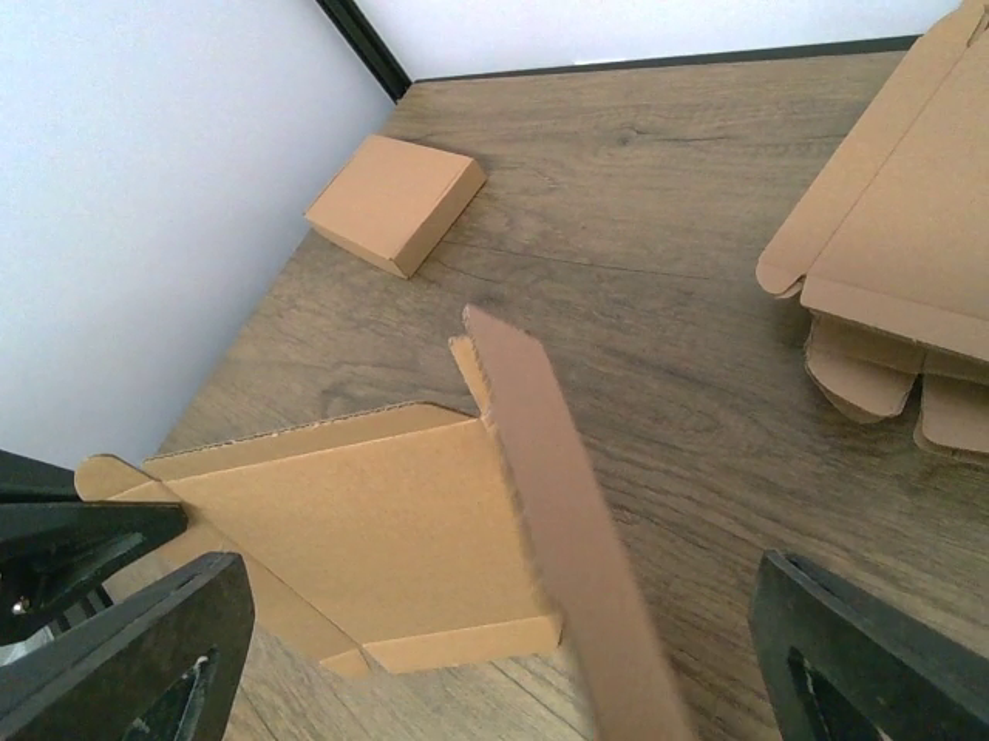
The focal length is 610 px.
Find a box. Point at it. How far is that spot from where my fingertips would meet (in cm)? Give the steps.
Where the fingertips would meet: pixel (501, 587), depth ≈ 9.5 cm
Box: pixel (393, 201), depth ≈ 63.3 cm
Ahead = object depth - fingertip depth = 63.3 - 9.5 = 53.8 cm
Right of the fingertips ≈ -10.5 cm
Down from the fingertips ≈ -21.2 cm
Straight-line distance = √(ahead² + right² + down²) = √(53.8² + (-10.5)² + (-21.2)²) = 58.8 cm
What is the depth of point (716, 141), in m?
0.494
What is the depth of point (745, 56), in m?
0.543
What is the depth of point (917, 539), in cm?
30.1
